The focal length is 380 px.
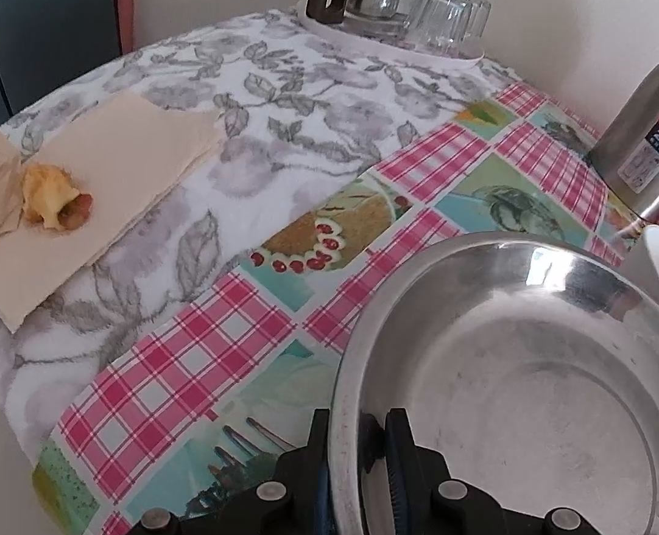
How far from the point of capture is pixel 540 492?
0.380ft

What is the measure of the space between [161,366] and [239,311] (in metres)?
0.048

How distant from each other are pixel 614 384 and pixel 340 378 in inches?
6.21

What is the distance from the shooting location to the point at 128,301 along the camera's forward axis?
0.176m

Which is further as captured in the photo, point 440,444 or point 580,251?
point 580,251

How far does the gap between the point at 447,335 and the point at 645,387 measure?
0.131 m

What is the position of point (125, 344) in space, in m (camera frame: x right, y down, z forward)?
(-0.102, 0.034, 0.163)

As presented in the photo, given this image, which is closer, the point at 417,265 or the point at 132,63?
the point at 417,265

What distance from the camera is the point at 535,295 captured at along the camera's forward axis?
170 mm

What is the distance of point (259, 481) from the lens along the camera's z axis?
0.133 metres

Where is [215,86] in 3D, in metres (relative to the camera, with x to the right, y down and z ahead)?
(-0.104, -0.168, 0.304)

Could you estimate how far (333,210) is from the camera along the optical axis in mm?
232

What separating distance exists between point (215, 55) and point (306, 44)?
0.348 feet

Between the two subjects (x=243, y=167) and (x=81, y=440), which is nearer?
(x=81, y=440)

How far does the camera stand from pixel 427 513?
0.064 m

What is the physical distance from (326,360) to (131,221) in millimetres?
140

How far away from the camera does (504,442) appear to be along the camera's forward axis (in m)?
0.128

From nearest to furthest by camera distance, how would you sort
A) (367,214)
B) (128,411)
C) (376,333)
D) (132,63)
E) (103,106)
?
1. (376,333)
2. (128,411)
3. (367,214)
4. (103,106)
5. (132,63)

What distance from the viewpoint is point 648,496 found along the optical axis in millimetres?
114

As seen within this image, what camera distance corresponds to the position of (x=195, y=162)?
0.236 meters

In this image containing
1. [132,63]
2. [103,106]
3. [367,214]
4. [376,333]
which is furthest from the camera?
[132,63]

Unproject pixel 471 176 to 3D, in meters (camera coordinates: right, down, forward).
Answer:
(0.112, -0.076, 0.279)

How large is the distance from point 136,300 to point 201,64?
10.96 inches
